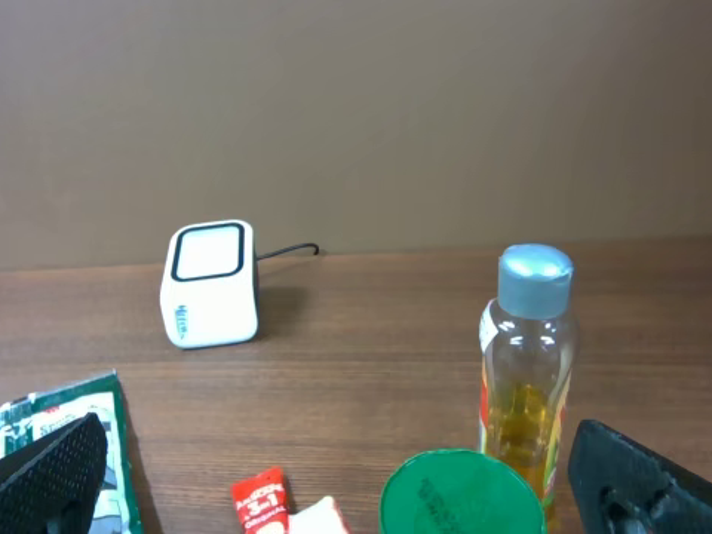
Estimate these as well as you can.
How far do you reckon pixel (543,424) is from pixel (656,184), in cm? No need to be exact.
48 cm
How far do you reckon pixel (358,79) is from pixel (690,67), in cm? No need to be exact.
36 cm
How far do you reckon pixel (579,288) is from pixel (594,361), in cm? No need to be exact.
13 cm
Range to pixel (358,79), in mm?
550 mm
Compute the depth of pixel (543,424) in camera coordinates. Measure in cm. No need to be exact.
24 cm
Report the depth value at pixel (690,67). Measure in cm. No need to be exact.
53 cm
